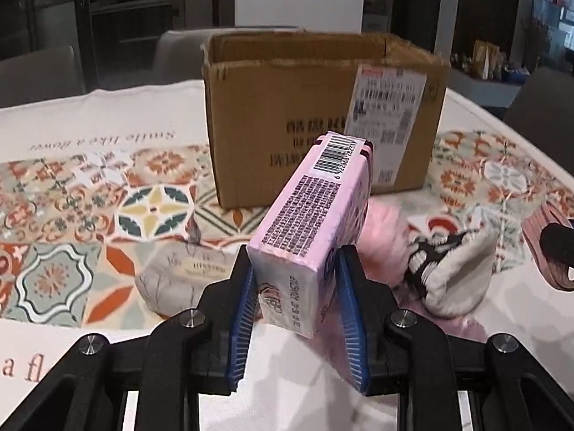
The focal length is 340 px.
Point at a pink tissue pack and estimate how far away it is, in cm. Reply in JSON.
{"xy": [312, 230], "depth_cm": 10.8}
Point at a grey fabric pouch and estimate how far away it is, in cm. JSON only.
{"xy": [185, 274], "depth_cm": 24.1}
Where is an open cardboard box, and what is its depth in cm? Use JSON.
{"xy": [323, 119], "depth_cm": 30.1}
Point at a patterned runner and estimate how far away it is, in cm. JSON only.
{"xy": [24, 235], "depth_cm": 27.6}
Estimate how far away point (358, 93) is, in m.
0.295
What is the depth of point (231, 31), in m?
0.726
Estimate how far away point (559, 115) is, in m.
0.499
